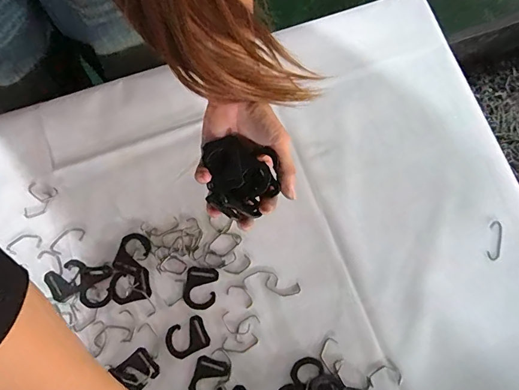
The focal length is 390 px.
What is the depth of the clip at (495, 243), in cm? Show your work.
Opposite edges: (497, 220), (493, 261)
True size: about 4.6 cm
Size in pixels = sqrt((497 - 493)^2 + (261 - 220)^2) = 41 px
Distance = focal length * true size / size in pixels = 390 * 4.6 / 41 = 43.8 cm
